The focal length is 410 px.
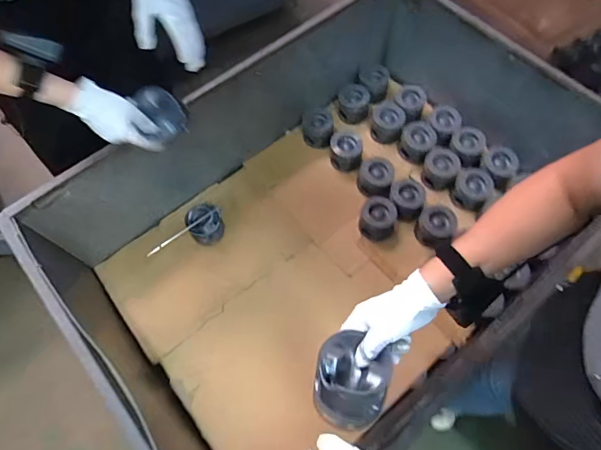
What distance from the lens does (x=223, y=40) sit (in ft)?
5.668

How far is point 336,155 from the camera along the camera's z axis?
1.120 m

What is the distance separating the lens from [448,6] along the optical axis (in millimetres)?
1014

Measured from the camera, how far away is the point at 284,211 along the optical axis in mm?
1214

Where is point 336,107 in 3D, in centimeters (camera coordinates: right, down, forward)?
(10.2, -33.8, 117.3)

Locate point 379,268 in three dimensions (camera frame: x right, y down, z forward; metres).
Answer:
(0.191, 0.106, 0.987)

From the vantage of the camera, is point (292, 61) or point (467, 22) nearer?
point (467, 22)

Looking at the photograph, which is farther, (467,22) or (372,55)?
(372,55)

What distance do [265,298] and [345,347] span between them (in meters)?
0.566

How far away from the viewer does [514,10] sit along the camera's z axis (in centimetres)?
166.4

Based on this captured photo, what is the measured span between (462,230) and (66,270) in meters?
0.953

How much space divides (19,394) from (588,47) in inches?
84.46

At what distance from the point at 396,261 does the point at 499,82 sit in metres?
0.577

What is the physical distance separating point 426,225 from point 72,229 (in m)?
0.817

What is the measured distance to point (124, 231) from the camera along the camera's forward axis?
3.330 ft

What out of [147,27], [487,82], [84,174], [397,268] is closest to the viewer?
[147,27]

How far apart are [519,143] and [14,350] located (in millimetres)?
1674

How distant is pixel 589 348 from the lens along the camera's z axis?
0.303 metres

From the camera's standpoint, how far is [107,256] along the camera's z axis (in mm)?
1010

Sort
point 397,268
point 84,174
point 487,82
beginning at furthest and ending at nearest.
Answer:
point 487,82 > point 397,268 > point 84,174

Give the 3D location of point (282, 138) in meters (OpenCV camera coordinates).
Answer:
(-0.051, -0.249, 1.181)

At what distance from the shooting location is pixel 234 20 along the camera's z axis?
1.653 meters

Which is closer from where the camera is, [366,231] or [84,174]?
[84,174]
